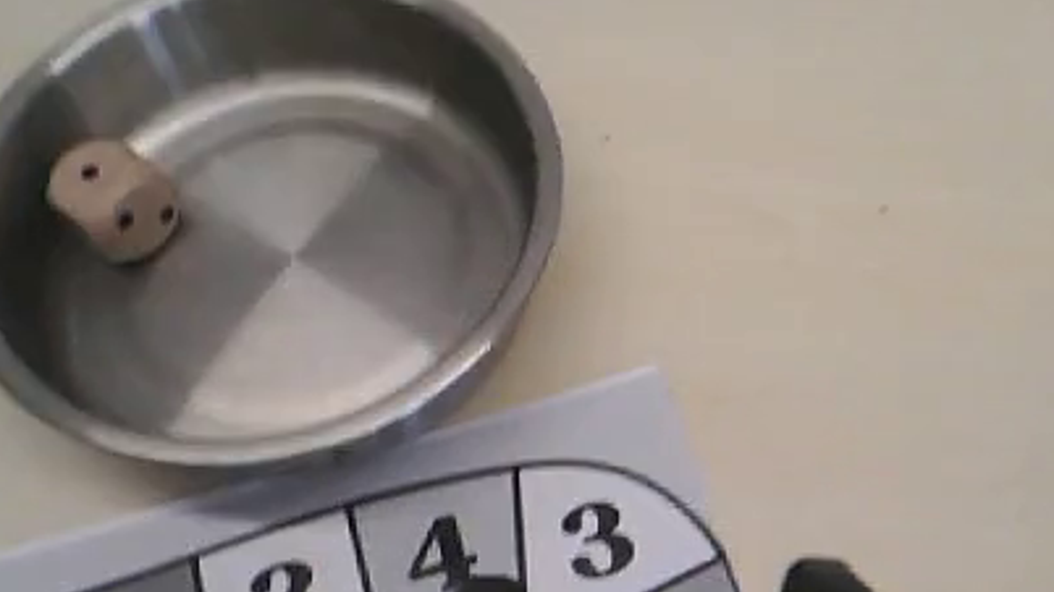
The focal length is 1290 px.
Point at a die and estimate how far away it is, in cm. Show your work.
Pixel: (108, 189)
Edge pixels: (81, 232), (150, 164)
Span in the image = sqrt((150 - 81)^2 + (232 - 164)^2) = 97 px
Real span: about 3.0 cm
Depth = focal length * real span / span in the image = 1290 * 3.0 / 97 = 39.9 cm
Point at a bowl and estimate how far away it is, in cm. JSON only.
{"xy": [352, 137], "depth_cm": 44.4}
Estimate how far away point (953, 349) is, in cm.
39.9
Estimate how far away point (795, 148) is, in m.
0.438
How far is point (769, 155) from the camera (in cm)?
43.7
